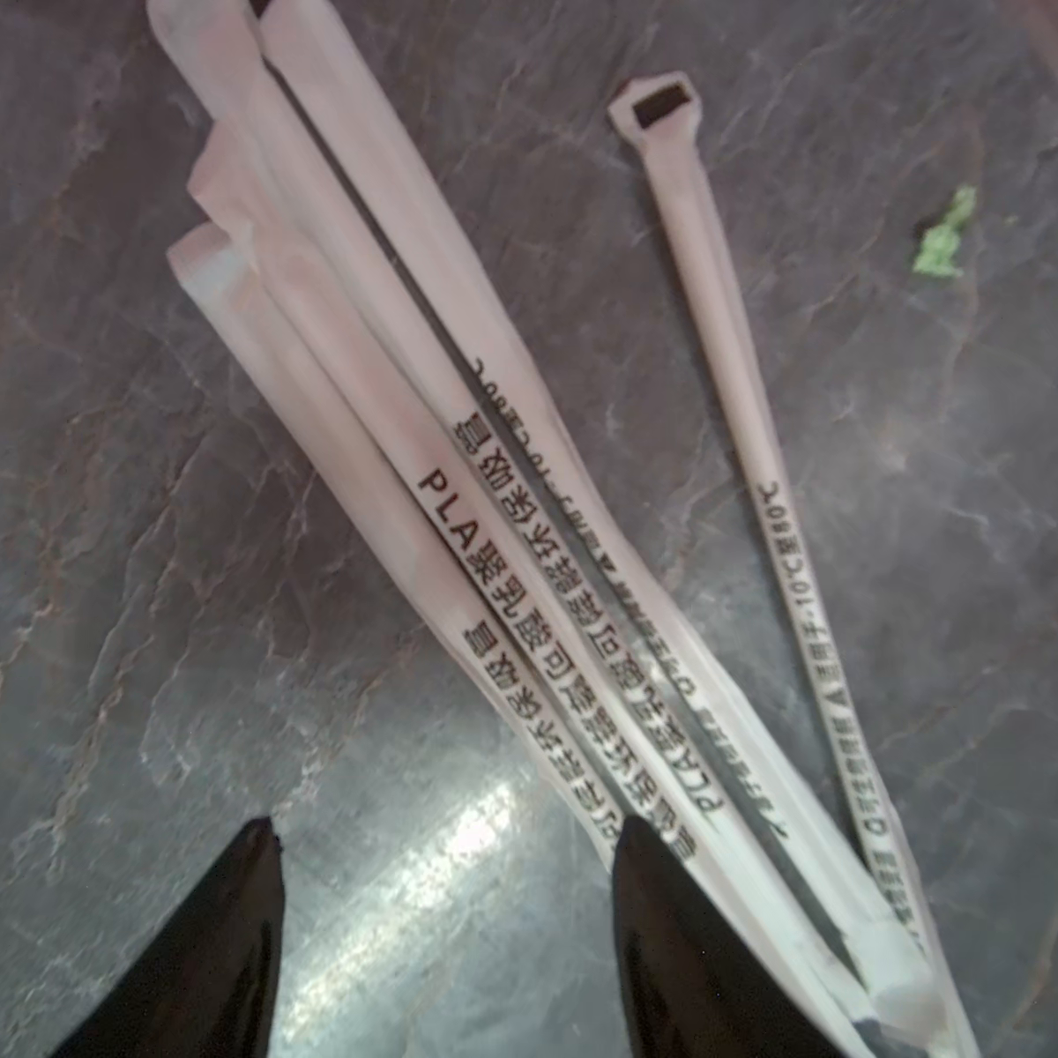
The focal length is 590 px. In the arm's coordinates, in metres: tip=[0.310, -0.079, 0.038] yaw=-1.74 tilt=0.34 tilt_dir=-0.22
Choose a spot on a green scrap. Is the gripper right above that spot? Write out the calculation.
Green scrap: pixel (942, 238)
Spot straight below the gripper: (442, 762)
Offset right in the picture ≈ 0.096 m
Offset up in the picture ≈ 0.100 m
Picture right, in the arm's axes = (cos(yaw), sin(yaw)) = (cos(-1.74), sin(-1.74)) = (-0.168, -0.986)
Picture up, in the arm's axes = (-sin(yaw), cos(yaw)) = (0.986, -0.168)
Move = offset right × picture right + offset up × picture up = 0.096 × (-0.168, -0.986) + 0.100 × (0.986, -0.168) = (0.082, -0.111) m
Goal = tip + move = (0.310, -0.079) + (0.082, -0.111) = (0.392, -0.190) m
Length of the move = √(0.082² + (-0.111)²) = 0.138 m
Lined up (within 0.02 m)? 0.138 ≥ 0.02, so no
